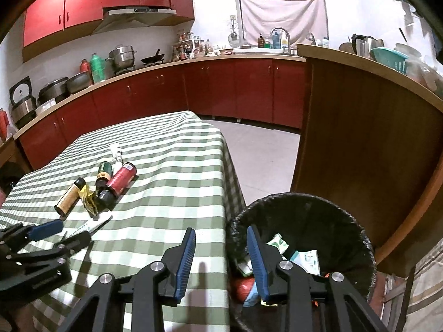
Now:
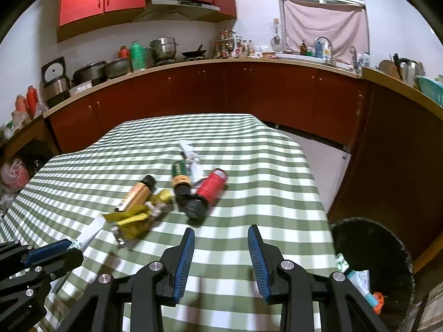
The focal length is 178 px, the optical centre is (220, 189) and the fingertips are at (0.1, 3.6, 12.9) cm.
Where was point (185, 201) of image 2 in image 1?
[102, 193]
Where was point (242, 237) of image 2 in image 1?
[133, 216]
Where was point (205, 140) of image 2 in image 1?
[135, 141]
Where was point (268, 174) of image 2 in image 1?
[173, 161]
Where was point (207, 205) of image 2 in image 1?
[116, 194]
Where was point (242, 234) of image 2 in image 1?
[134, 214]
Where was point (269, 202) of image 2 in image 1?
[164, 184]
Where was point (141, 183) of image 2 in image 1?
[74, 184]
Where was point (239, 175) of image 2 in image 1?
[150, 166]
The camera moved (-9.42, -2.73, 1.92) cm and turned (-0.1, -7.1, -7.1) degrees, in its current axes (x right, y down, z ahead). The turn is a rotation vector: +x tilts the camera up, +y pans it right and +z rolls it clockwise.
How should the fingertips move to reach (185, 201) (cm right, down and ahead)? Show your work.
Match in image 1: (102, 193)
Lens distortion: too large to triangulate
Depth ≈ 20.1 cm
Right of the camera ≈ -4.1 cm
Down from the camera ≈ 1.4 cm
Offset = (right, down, depth) − fingertips = (-4.1, 1.4, 20.1) − (0.1, 3.6, 12.9) = (-4.2, -2.2, 7.2) cm
Between the fingers? no
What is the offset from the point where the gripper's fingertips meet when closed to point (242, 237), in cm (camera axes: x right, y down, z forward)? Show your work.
Match in image 1: (133, 216)
Lens distortion: too large to triangulate
Depth ≈ 16.2 cm
Right of the camera ≈ 2.1 cm
Down from the camera ≈ 4.5 cm
Offset = (right, down, depth) − fingertips = (2.1, 4.5, 16.2) − (0.1, 3.6, 12.9) = (2.0, 0.9, 3.3) cm
Between the fingers? no
